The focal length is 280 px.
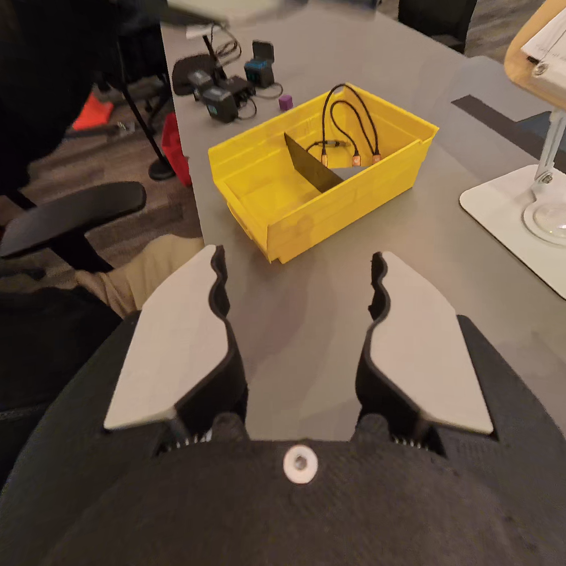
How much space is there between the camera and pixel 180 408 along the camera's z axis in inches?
2.53

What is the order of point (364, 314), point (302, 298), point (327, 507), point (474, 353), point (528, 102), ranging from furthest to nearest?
point (528, 102) → point (302, 298) → point (364, 314) → point (474, 353) → point (327, 507)

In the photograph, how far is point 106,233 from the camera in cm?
166.2

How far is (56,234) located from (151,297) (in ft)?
1.558

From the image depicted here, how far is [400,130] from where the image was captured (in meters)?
0.425

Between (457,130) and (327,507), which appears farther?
(457,130)

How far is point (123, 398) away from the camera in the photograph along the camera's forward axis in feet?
0.219

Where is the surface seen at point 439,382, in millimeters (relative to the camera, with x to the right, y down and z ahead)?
(38, 24, 67)

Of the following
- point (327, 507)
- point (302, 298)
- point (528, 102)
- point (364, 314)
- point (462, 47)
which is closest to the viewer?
point (327, 507)

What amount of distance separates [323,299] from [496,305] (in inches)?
8.43

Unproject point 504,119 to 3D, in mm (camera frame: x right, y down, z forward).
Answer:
(429, -316, 501)

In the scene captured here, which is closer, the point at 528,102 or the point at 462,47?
the point at 528,102

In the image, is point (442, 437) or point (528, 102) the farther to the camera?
point (528, 102)

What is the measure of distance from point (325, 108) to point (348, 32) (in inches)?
25.06

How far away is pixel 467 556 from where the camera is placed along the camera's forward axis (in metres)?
0.040

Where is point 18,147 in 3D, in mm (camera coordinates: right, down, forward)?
(-303, -158, 338)

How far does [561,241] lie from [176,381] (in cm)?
49.0

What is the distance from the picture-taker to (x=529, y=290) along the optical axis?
33.2 cm

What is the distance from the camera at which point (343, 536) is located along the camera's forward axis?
43mm

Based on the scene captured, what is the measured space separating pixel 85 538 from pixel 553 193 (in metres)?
0.578

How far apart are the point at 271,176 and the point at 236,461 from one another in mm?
535

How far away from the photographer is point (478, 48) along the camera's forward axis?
76.61 inches

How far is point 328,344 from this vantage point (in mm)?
353
